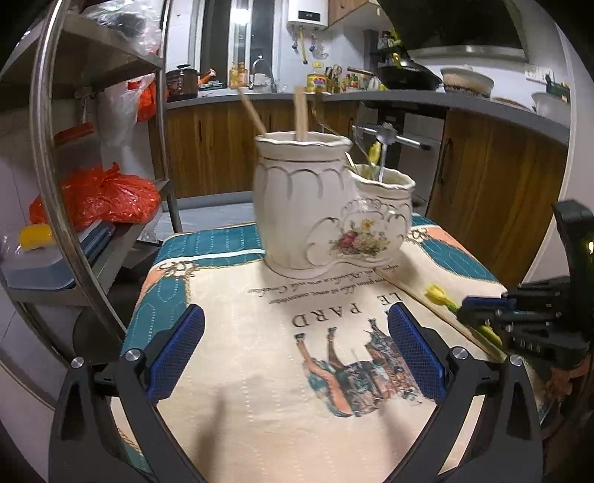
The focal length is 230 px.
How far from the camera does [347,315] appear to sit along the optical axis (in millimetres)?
189

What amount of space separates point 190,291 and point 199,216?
1.39 meters

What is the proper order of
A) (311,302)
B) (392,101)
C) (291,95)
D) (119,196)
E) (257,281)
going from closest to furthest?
(311,302) < (257,281) < (119,196) < (392,101) < (291,95)

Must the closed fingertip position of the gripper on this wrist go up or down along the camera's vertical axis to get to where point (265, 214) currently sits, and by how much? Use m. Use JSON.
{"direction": "up", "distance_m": 0.060}

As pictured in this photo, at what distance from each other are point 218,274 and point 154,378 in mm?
172

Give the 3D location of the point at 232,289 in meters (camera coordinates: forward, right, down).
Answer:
(0.209, -0.059, 0.043)

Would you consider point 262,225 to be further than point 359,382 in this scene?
Yes

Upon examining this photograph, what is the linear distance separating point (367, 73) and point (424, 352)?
1.45 metres

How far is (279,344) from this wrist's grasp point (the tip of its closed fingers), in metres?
0.05

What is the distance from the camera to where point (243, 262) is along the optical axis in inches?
9.59

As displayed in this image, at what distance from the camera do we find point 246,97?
159 millimetres

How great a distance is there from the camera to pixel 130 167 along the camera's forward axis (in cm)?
95.9

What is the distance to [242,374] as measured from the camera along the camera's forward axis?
13.8cm

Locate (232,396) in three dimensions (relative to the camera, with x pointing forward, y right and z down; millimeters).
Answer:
(123, -41, 101)

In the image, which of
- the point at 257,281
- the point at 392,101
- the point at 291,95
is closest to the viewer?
the point at 257,281

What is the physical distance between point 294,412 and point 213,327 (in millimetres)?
94

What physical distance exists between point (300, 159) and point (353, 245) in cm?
10.3

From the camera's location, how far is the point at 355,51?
4.494 feet

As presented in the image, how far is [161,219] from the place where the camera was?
1.42 meters

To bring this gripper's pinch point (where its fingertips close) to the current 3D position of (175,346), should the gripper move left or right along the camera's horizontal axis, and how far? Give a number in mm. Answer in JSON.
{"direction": "left", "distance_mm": 48}

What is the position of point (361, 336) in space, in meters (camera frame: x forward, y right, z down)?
(0.169, 0.054, 0.075)

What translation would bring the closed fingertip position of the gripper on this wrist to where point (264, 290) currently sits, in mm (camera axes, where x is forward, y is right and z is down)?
(79, -28, 9)

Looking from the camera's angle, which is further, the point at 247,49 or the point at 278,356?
the point at 247,49

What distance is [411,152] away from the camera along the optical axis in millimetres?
692

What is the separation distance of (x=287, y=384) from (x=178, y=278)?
0.503 ft

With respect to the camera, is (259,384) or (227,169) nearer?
(259,384)

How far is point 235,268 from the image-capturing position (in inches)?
9.19
